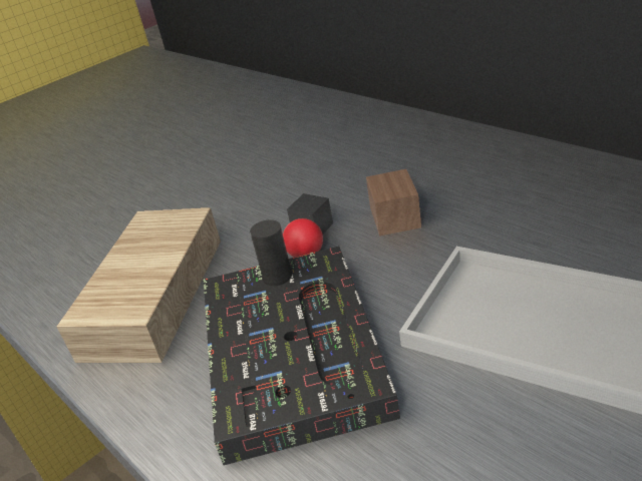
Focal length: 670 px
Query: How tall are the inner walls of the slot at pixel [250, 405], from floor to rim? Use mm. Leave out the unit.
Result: 4
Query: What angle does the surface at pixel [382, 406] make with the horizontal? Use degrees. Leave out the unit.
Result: 90
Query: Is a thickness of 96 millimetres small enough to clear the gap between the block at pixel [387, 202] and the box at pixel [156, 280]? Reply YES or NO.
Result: YES
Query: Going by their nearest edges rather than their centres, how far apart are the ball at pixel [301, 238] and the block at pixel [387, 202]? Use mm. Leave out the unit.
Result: 61
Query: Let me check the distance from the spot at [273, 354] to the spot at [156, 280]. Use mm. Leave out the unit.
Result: 153
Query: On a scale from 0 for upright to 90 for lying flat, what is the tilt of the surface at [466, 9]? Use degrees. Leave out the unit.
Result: 0
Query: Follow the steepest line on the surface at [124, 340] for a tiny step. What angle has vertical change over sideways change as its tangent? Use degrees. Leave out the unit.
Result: 90
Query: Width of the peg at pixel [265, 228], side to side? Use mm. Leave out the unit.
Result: 29
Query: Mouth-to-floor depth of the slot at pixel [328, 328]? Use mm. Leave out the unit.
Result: 9
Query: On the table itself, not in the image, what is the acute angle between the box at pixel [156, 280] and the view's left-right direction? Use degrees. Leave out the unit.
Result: 81
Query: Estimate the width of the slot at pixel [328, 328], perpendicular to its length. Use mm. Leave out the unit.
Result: 36
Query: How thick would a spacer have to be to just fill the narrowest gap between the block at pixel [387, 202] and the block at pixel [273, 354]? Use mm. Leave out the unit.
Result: 62
